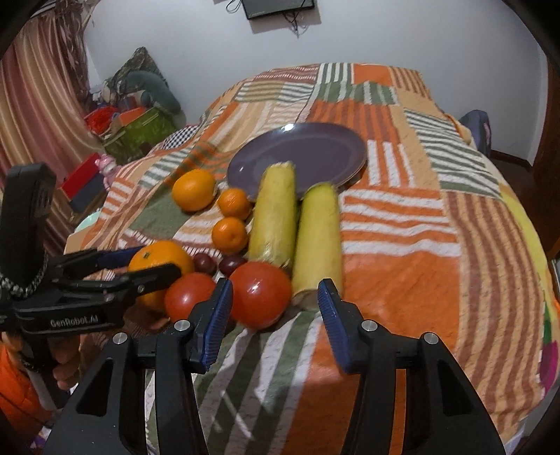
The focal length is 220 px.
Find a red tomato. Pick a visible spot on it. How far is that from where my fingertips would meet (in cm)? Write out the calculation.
Where the fingertips would meet: pixel (276, 291), depth ≈ 12.9 cm
Red tomato: pixel (260, 294), depth ≈ 12.6 cm
Forward = object depth − fingertip depth = 12.6 − 12.9 = -0.3 cm
Right of the fingertips ≈ -1.0 cm
Down from the fingertips ≈ 0.1 cm
Distance = √(forward² + right² + down²) = √((-0.3)² + (-1.0)² + 0.1²) = 1.0 cm
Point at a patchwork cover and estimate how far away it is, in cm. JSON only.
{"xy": [403, 245], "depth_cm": 15.6}
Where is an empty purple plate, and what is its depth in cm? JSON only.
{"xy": [315, 147], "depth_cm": 28.8}
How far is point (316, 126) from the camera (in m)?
0.313
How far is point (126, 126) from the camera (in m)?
1.061
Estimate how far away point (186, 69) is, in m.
1.109
